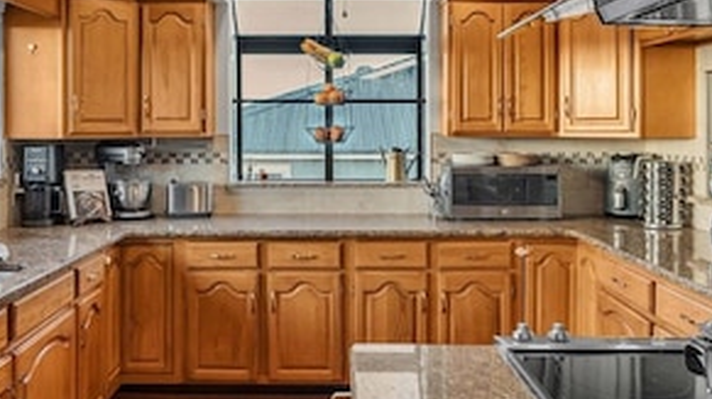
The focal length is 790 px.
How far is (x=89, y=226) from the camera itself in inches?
165

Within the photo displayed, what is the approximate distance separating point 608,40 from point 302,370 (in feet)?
8.03

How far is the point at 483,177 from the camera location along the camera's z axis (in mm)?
4393

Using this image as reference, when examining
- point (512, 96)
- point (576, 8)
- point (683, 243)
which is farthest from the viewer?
point (512, 96)

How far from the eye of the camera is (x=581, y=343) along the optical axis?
1854 millimetres

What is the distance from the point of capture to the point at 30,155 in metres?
4.10

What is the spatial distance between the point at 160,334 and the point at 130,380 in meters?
0.30

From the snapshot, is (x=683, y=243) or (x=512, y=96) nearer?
(x=683, y=243)

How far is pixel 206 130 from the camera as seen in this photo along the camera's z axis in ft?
14.5

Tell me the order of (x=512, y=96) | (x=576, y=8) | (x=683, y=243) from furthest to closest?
1. (x=512, y=96)
2. (x=683, y=243)
3. (x=576, y=8)

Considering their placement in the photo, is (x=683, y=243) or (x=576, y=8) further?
(x=683, y=243)

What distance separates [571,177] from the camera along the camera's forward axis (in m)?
4.73

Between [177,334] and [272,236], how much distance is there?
28.3 inches

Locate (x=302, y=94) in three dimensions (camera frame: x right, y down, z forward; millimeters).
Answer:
(-349, -675, 4964)

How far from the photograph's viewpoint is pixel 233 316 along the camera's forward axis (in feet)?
13.6

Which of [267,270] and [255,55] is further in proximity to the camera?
[255,55]

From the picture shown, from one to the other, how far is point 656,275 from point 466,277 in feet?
4.06

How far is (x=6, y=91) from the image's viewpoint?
13.4ft

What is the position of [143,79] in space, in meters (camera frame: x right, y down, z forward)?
(-1.22, -0.68, 4.38)

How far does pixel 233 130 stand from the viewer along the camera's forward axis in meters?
4.95

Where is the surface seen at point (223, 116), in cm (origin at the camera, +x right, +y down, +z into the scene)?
(-81, -51, 474)

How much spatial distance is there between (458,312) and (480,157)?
36.2 inches

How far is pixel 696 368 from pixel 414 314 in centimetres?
270
